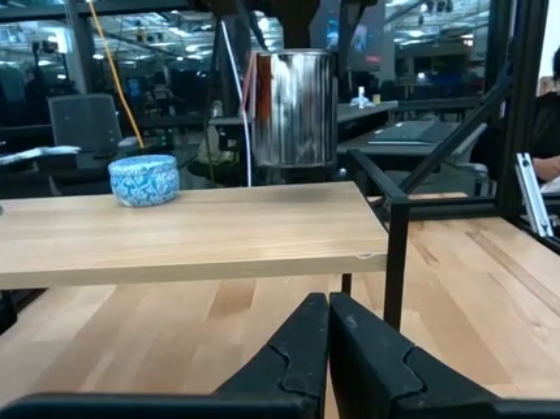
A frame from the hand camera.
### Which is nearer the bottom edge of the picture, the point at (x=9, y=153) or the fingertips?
The fingertips are closer to the bottom edge than the point at (x=9, y=153).

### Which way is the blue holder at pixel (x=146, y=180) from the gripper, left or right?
Left, judging by the image.

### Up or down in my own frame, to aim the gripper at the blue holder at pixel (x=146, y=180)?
You'd move down.

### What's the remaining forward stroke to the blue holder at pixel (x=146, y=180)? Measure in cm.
27.5 centimetres.

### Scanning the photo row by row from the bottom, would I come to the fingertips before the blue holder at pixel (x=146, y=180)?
Yes.

